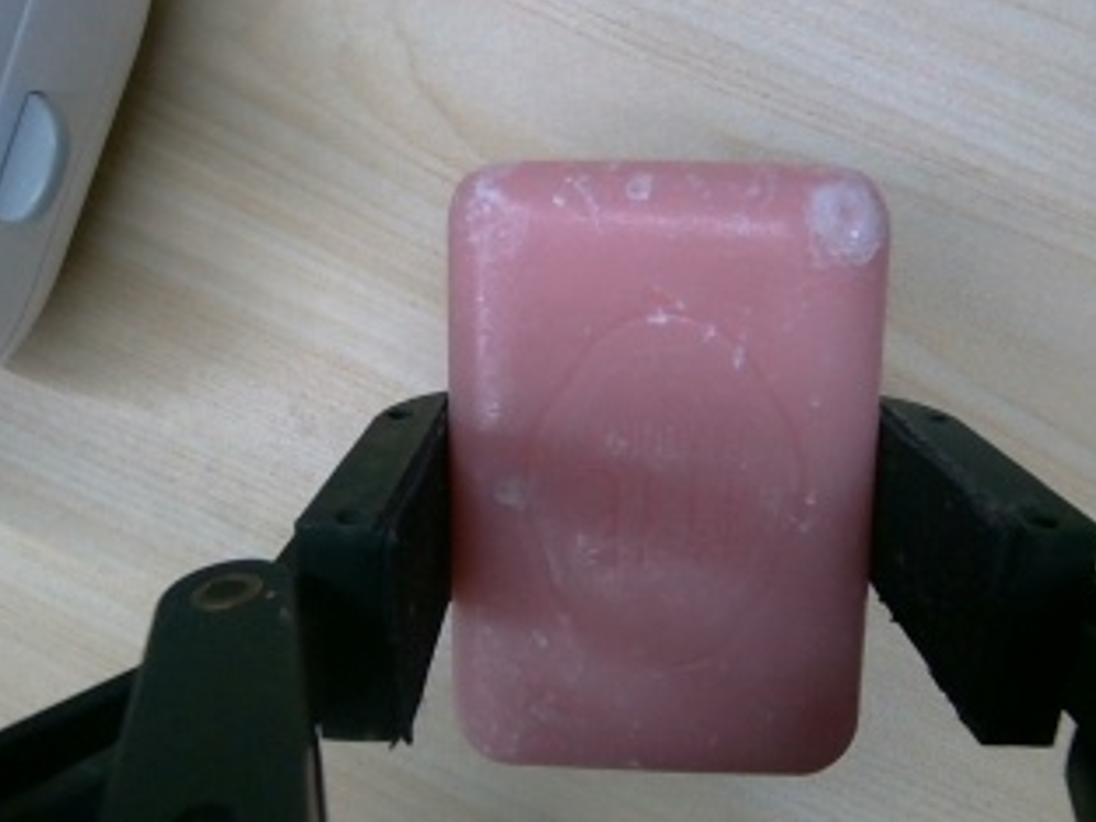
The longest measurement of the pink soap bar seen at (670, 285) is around 2.8 inches.
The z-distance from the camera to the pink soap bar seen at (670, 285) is 3.3 inches.
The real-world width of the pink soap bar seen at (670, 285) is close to 1.9 inches.
